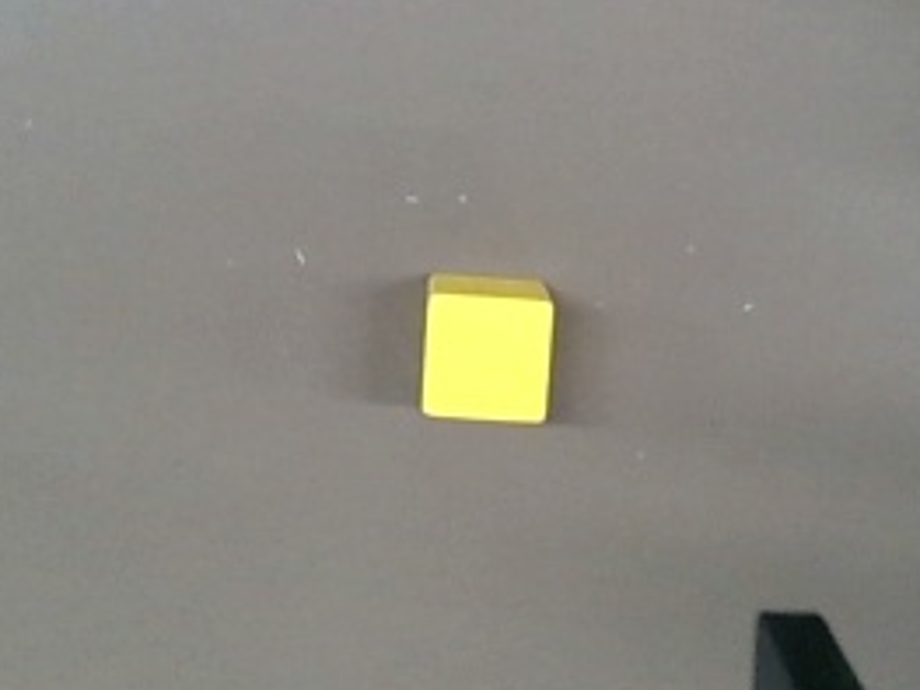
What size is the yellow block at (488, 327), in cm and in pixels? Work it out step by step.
True span ≈ 5.5 cm
Opposite edges: (483, 417), (492, 278)
Span in the image = √((492 - 483)² + (417 - 278)²) = 139 px
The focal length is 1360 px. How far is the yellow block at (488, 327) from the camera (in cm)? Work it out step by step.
Distance = focal length × true span / span in the image = 1360 × 5.5 / 139 = 53.8 cm
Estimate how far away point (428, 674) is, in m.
0.60
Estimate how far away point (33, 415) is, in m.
0.59
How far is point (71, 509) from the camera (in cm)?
59.6
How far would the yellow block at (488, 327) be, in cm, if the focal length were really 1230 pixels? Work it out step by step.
Distance = focal length × true span / span in the image = 1230 × 5.5 / 139 = 48.7 cm
